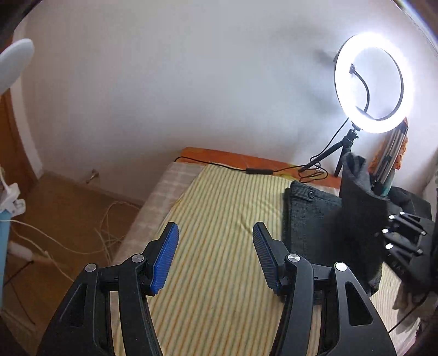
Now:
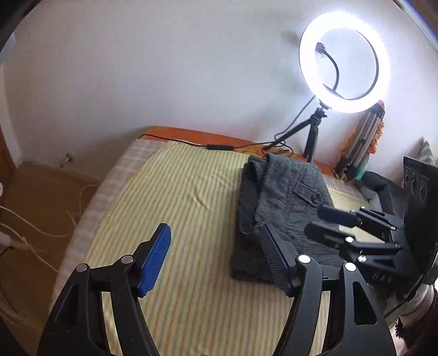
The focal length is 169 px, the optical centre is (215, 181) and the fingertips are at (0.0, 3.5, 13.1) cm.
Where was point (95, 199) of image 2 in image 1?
[135, 227]
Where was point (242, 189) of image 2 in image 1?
[284, 215]
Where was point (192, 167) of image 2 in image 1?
[235, 193]
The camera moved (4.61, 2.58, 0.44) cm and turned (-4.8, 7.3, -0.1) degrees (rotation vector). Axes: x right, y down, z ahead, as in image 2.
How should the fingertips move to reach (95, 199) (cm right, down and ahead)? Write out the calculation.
Same point in image 1: (135, 227)
Lens distortion: too large to triangulate
Depth by eye ≈ 25.4 cm
Right of the camera ≈ -22.5 cm
Down from the camera ≈ 3.4 cm
From the fingertips = (right, down, depth) - fingertips = (-22.5, 3.4, 25.4) - (0.0, 3.5, 13.1) = (-22.5, -0.1, 12.3) cm
Between the fingers? no
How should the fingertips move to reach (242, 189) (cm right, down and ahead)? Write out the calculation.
Same point in image 1: (284, 215)
Lens distortion: too large to triangulate
Depth by eye ≈ 28.1 cm
Right of the camera = (x - centre x) · depth / focal length = (242 - 215) · 28.1 / 169 = 4.5 cm
Down from the camera = (y - centre y) · depth / focal length = (189 - 181) · 28.1 / 169 = 1.3 cm
From the fingertips = (right, down, depth) - fingertips = (4.5, 1.3, 28.1) - (0.0, 3.5, 13.1) = (4.5, -2.2, 15.0) cm
Between the fingers? no
